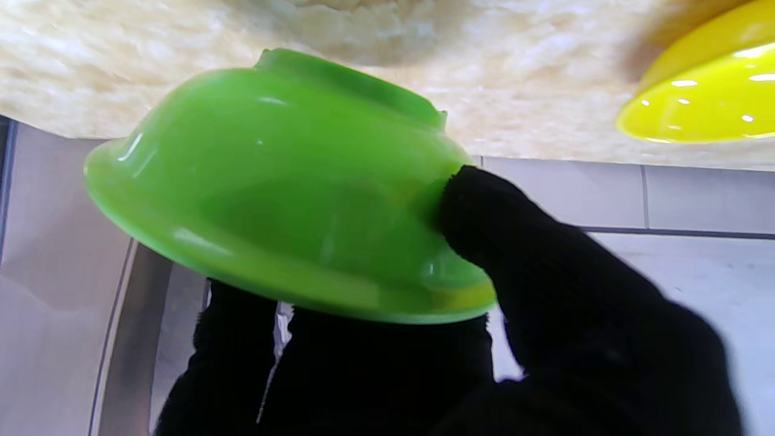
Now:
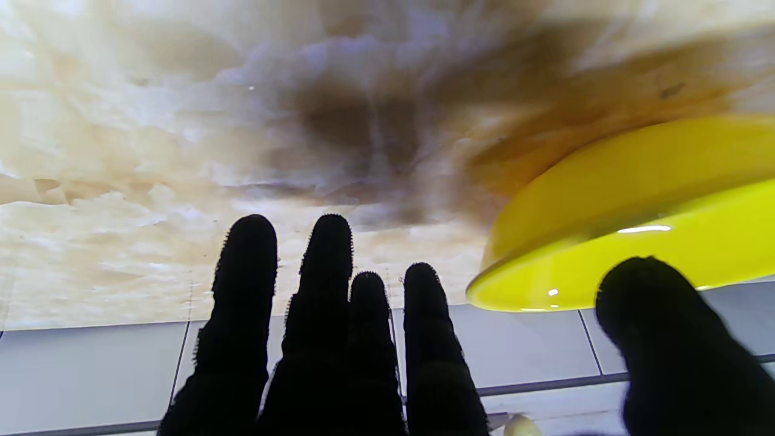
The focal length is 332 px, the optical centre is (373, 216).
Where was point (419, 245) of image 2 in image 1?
[560, 82]
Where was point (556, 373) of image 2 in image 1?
[608, 221]
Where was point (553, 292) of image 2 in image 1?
[673, 127]
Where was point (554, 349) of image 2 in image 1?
[612, 203]
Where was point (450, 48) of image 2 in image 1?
out of view
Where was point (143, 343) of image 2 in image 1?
hidden
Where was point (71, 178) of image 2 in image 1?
out of view
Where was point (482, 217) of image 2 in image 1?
[632, 57]
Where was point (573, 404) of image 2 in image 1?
[616, 244]
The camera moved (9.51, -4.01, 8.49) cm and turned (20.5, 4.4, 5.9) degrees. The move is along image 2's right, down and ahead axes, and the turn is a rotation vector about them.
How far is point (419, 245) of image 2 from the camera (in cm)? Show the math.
In image 1: (560, 82)
Lens distortion: small
Corrected for the turn = (560, 82) rotated by (-20.5, -4.4, -5.9) degrees = (507, 195)
Disparity in x = 507 - 419 = 88 px
Pixels from centre = 507 - 373 = 134 px
Depth = (focal length * move right - pixels from centre * move ahead) / disparity = (332 * 9.51 - 134 * 8.49) / 88 = (3157.32 - 1137.66) / 88 = 2019.66 / 88 = 23.0 cm
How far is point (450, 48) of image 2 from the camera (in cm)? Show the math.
In image 1: out of view, so can't triangulate
Depth by eye ~ 9.0 cm
